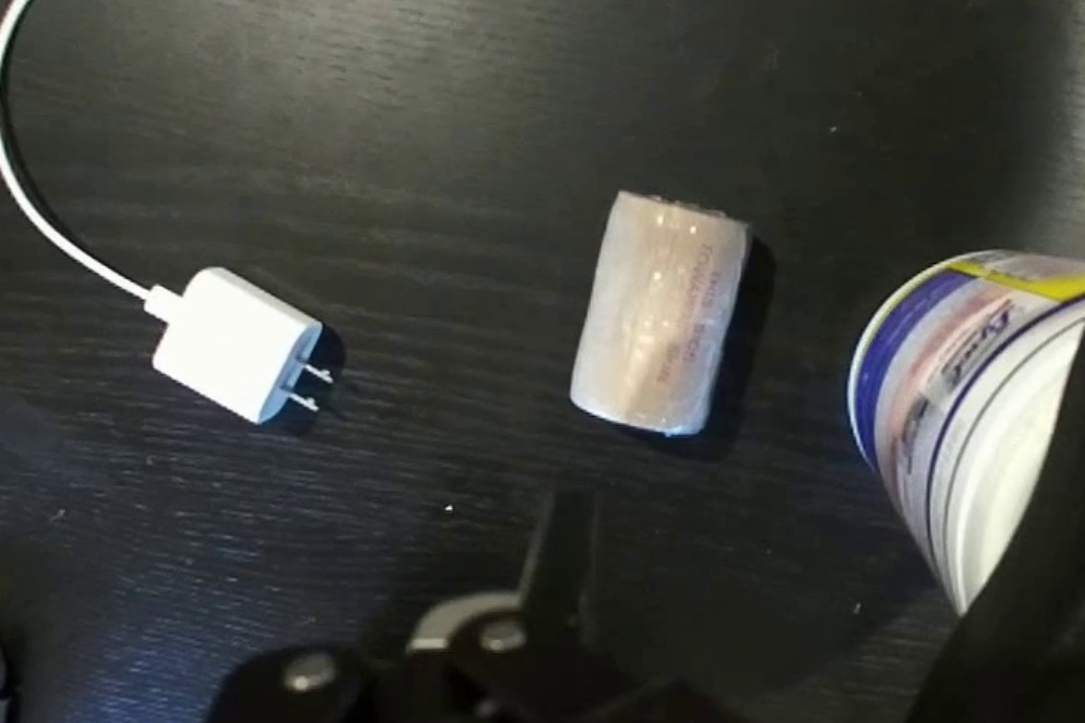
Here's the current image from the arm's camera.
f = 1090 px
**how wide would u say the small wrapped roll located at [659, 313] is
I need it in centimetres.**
4.9

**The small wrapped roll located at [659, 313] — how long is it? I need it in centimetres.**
7.7

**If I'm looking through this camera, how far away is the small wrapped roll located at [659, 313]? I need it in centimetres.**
37.2

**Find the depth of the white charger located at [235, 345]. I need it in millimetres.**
397

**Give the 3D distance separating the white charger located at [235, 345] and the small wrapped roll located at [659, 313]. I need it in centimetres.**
15.8

